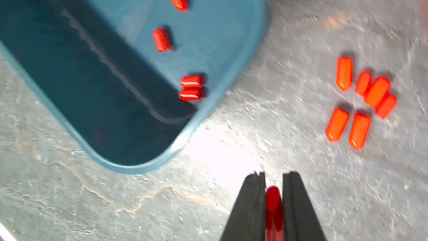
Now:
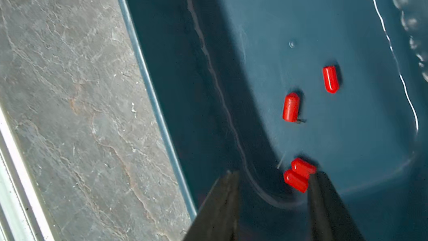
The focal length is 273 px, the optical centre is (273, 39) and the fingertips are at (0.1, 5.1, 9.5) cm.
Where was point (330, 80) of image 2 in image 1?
[178, 2]
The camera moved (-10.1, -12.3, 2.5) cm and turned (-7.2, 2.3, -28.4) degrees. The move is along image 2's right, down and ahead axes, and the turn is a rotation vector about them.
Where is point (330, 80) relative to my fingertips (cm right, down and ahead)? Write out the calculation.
Match in image 1: (178, 2)
Lens distortion: small
Without the rotation = (178, 2) rotated by (7.2, -2.3, 28.4) degrees = (202, -79)
Parallax in y = -79 − 80 = -159 px
Pixels from centre = -79 − 39 = -118 px
Depth = (focal length × move down − pixels from centre × move ahead) / parallax = (273 × (-12.3) − (-118) × 2.5) / (-159) = (-3357.9 − (-295)) / (-159) = -3062.9 / (-159) = 19.3 cm
Right of the camera ≈ 4.0 cm
Down from the camera ≈ 2.7 cm
Offset = (right, down, depth) − fingertips = (4.0, 2.7, 19.3) − (0.1, 5.1, 9.5) = (3.9, -2.4, 9.8) cm
Would the fingertips close on that exact spot? no
